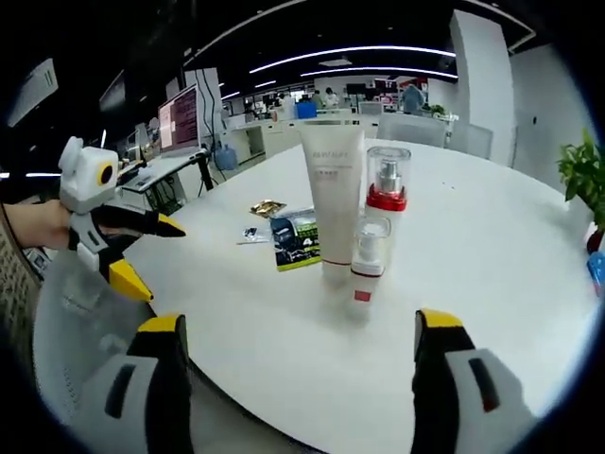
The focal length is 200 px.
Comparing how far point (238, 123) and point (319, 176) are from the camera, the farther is point (238, 123).
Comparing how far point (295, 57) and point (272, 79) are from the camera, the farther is point (272, 79).
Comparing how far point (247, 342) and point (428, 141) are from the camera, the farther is point (428, 141).
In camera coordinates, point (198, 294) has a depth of twenty-five centimetres.
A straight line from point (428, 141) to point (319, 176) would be one hundred twelve centimetres long.
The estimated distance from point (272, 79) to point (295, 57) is one hundred seventeen centimetres.
